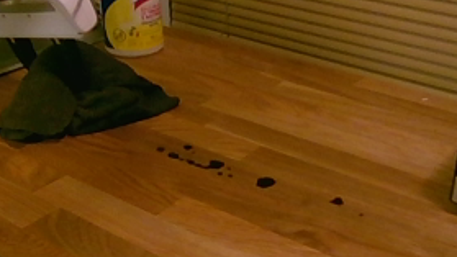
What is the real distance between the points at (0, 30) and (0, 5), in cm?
4.1
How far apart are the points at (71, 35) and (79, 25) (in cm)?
2.4
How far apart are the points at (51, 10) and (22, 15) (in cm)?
5.2
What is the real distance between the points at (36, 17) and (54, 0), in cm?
5.7
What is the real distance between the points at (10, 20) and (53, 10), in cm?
8.1
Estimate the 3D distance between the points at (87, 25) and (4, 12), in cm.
12.1
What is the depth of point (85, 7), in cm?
81.2
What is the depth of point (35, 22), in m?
0.831
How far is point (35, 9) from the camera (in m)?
0.818
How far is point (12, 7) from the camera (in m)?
0.833
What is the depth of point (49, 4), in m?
0.801
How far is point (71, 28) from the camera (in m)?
0.811
